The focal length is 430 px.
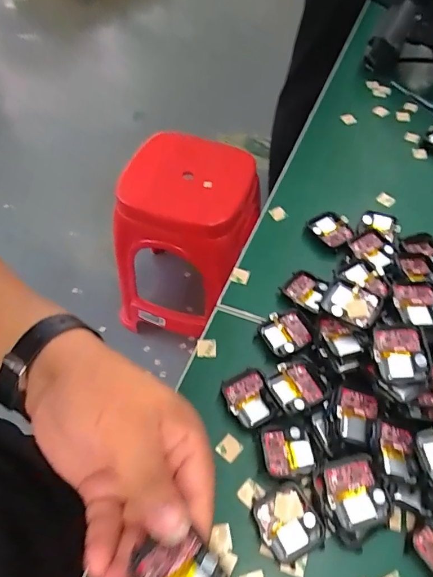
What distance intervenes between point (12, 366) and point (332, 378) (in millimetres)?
220

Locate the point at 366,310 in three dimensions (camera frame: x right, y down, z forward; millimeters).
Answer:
(114, 17, 322)

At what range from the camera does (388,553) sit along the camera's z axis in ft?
0.85

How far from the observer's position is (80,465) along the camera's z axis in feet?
0.82

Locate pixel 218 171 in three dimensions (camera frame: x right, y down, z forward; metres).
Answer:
(0.006, -0.247, 0.969)

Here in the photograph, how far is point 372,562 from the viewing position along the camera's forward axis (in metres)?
0.26

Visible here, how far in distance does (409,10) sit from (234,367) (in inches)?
22.83

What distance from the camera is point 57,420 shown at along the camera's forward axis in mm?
245

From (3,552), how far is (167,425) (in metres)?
0.18

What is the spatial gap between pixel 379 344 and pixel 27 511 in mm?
311

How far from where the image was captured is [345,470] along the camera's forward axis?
0.27 meters

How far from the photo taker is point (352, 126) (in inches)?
22.45

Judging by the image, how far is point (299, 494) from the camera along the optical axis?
0.28 m

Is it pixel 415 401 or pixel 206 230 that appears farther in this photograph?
pixel 206 230

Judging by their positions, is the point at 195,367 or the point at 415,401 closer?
the point at 415,401

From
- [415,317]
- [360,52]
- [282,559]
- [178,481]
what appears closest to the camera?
[178,481]

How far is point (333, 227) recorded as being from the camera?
0.43m

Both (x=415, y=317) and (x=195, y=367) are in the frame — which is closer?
(x=415, y=317)

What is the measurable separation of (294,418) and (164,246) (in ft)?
2.22

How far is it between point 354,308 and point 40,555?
310 mm

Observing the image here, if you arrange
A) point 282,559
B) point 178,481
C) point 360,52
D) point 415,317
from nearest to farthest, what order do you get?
1. point 178,481
2. point 282,559
3. point 415,317
4. point 360,52

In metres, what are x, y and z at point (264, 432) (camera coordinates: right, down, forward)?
(0.034, 0.104, 0.301)

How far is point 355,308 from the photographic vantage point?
0.33 meters
